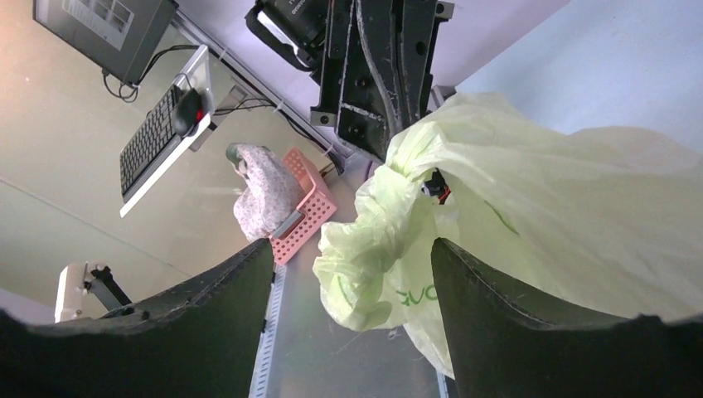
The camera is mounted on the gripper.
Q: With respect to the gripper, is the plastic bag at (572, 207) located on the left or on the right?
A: Right.
